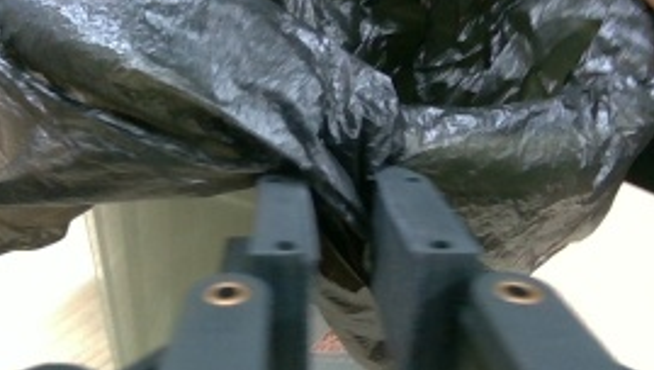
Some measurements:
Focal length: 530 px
1. Taking depth into account, what's the distance between pixel (351,171) and pixel (20,310)? Tell me briefly.
Estimated: 25.4cm.
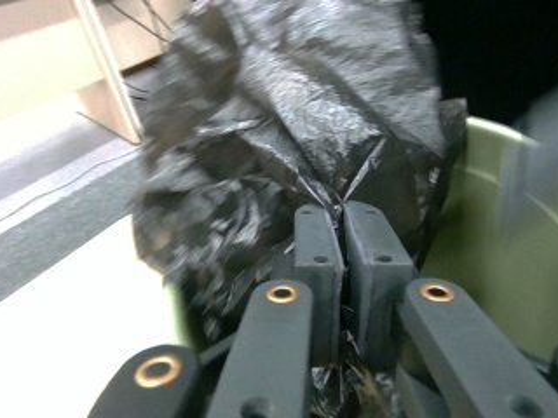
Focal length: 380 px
2. Taking depth into account, what's the distance between pixel (40,101) and pixel (260,115)? Tell me briefly.
Estimated: 157.9cm.
